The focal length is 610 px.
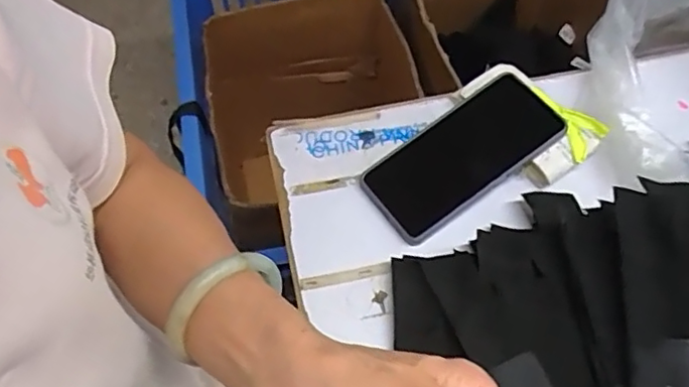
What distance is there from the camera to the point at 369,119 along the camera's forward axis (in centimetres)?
55.3

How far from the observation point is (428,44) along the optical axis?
943mm

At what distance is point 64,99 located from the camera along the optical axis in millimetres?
305

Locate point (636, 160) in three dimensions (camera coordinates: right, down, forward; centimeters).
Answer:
(23.6, -2.7, 49.2)

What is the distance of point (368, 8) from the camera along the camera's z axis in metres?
1.07

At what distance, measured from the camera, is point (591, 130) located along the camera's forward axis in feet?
1.68

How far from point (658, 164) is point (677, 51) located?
0.16 metres

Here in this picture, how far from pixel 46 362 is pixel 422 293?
275mm

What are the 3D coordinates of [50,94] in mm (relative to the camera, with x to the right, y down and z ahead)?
(-140, -47, 290)

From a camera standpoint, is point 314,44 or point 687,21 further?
point 314,44

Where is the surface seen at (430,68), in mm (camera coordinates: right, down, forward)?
(135, -196, 950)

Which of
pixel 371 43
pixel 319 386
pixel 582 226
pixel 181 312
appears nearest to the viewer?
pixel 319 386

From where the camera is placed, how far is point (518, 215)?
50.3cm

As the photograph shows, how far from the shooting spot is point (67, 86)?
0.31 metres

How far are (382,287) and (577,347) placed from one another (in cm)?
14.9

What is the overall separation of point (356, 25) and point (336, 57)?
9.1 cm

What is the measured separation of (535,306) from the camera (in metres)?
0.41

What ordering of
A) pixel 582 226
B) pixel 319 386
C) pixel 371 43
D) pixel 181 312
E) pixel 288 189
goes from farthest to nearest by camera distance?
pixel 371 43 → pixel 288 189 → pixel 582 226 → pixel 181 312 → pixel 319 386

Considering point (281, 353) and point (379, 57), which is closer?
point (281, 353)

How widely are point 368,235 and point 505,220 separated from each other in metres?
0.11

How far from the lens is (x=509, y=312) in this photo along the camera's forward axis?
0.42 m

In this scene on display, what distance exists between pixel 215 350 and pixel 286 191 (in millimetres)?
241

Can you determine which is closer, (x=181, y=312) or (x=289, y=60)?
(x=181, y=312)
